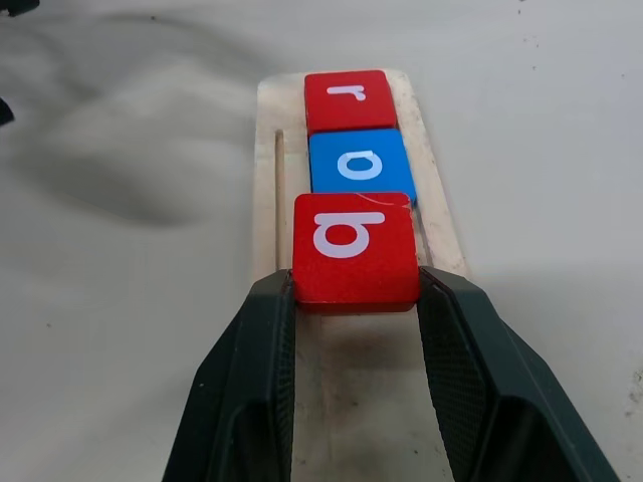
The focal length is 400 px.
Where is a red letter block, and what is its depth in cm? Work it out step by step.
Location: (354, 248)
Opposite edges: (293, 254), (415, 252)
Span in the image = √((415 - 293)² + (254 - 252)²) = 122 px
True span ≈ 3.0 cm
Depth = focal length · true span / span in the image = 400 · 3.0 / 122 = 9.8 cm
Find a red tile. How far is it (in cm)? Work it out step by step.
Location: (345, 100)
Opposite edges: (306, 105), (391, 96)
Span in the image = √((391 - 306)² + (105 - 96)²) = 85 px
True span ≈ 3.2 cm
Depth = focal length · true span / span in the image = 400 · 3.2 / 85 = 15.1 cm
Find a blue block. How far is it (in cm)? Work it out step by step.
Location: (352, 161)
Opposite edges: (310, 170), (408, 165)
Span in the image = √((408 - 310)² + (170 - 165)²) = 98 px
True span ≈ 3.2 cm
Depth = focal length · true span / span in the image = 400 · 3.2 / 98 = 13.1 cm
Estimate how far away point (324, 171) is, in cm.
12.7
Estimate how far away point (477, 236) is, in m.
0.126
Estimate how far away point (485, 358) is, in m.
0.063
